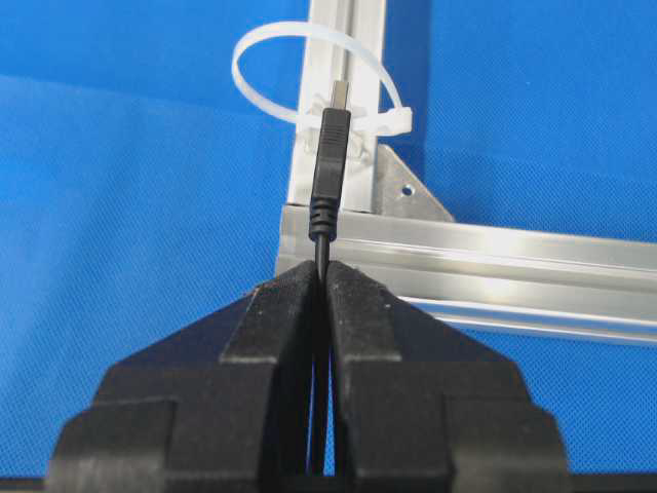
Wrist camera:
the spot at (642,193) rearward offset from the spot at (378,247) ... 4.2 centimetres
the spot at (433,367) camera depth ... 8.1 centimetres
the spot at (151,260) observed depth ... 24.4 centimetres
